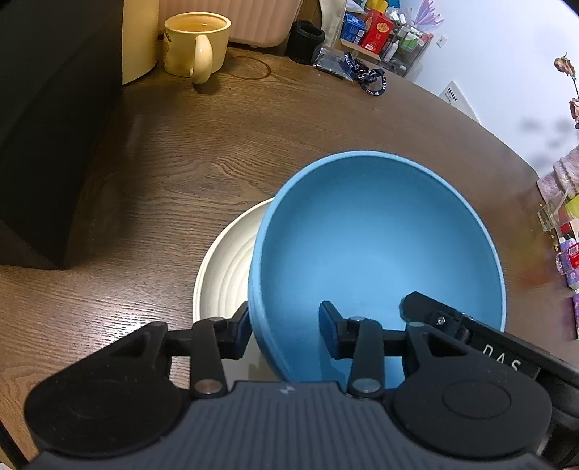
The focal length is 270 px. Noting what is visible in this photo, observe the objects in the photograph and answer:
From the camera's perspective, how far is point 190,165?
26.0 cm

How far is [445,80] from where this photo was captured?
1276mm

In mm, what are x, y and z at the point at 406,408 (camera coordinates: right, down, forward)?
(27, 38, 49)

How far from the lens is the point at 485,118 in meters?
0.981

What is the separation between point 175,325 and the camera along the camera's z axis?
197 millimetres

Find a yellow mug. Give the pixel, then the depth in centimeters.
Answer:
(197,45), 25.4 centimeters

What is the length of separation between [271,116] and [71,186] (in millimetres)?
252

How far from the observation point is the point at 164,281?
20.8 centimetres

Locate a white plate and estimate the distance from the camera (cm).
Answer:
[224,268], 20.5 cm

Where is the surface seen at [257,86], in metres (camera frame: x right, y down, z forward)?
(-0.046, -0.222, 0.344)

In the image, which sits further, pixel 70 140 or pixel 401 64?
pixel 401 64

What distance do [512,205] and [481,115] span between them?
0.913m

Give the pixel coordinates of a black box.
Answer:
[54,137]

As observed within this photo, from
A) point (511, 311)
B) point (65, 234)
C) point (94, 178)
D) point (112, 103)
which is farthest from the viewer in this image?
point (511, 311)

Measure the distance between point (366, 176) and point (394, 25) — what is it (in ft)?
6.736

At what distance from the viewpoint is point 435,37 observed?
4.328 ft

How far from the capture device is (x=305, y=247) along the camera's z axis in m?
0.156

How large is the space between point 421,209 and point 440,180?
24 mm

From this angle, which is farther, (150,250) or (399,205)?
(150,250)

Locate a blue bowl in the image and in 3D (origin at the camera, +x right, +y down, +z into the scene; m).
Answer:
(376, 253), at (0.059, 0.008, 0.177)

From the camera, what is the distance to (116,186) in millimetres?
227
